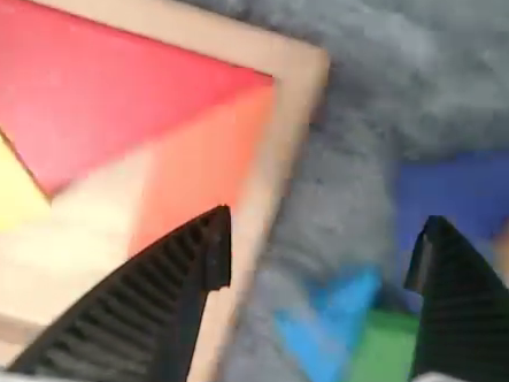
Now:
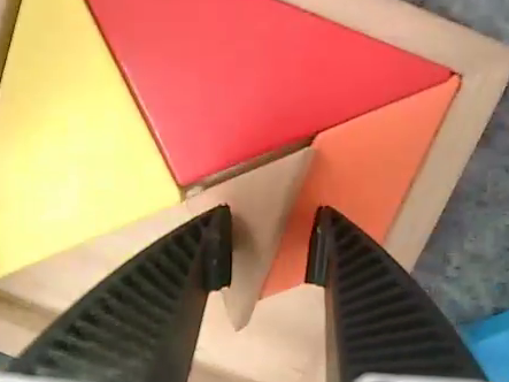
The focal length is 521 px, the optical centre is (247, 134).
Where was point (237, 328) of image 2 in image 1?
hidden
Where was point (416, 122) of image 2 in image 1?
[247, 122]
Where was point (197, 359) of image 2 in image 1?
hidden
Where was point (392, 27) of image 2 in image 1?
[213, 42]
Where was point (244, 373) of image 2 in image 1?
hidden
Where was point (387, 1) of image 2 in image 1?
[206, 20]
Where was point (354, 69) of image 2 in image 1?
[186, 81]
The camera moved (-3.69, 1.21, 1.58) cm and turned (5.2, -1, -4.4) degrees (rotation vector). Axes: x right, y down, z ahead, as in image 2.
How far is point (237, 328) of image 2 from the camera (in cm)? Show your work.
Match in image 1: hidden, so can't triangulate
Estimated depth ~ 13.3 cm
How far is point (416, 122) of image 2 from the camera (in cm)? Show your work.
Match in image 1: (247, 122)
Lens distortion: small
With the camera's turn undone = (247, 122) rotated by (-5.2, 1, 4.4) degrees = (255, 170)
Disparity in x = 255 - 416 = -161 px
Pixels from centre = 255 - 247 = 8 px
Depth = (focal length * move right - pixels from centre * move ahead) / disparity = (521 * (-3.69) - 8 * 1.58) / (-161) = (-1922.49 - 12.64) / (-161) = -1935.13 / (-161) = 12.0 cm
